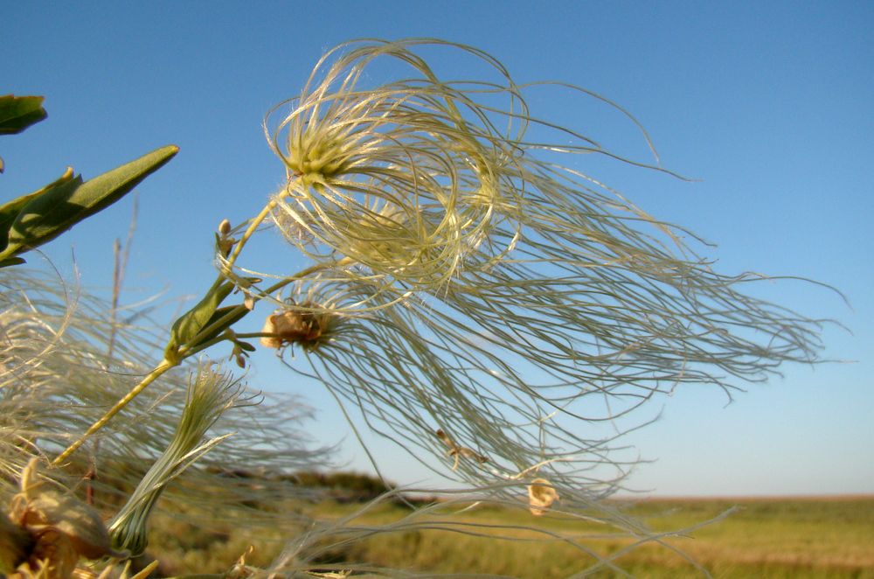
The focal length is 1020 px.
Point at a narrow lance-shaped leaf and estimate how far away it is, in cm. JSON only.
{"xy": [197, 317], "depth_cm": 13.4}
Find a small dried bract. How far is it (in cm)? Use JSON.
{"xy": [295, 329], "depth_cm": 17.8}
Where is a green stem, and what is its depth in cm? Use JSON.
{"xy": [115, 409], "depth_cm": 12.9}
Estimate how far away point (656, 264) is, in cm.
16.4
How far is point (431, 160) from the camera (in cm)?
16.1
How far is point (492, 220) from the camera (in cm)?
16.0
